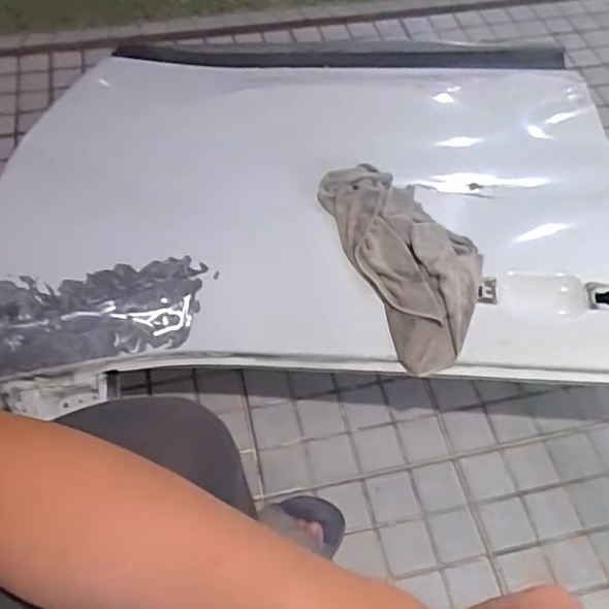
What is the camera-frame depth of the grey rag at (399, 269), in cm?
98.2
